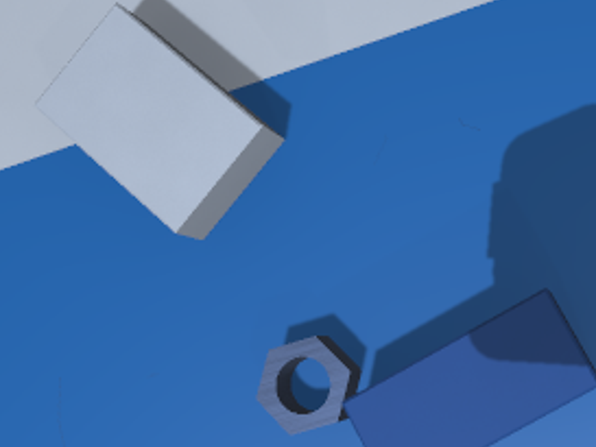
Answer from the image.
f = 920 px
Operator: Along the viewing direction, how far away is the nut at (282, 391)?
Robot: I'd estimate 278 mm.
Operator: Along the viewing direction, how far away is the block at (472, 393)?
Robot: I'd estimate 240 mm.
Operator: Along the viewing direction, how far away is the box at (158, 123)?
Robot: I'd estimate 288 mm.
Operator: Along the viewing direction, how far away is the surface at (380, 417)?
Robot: I'd estimate 247 mm.
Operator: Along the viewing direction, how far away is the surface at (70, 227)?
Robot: I'd estimate 317 mm.
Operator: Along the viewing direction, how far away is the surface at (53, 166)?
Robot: I'd estimate 322 mm.
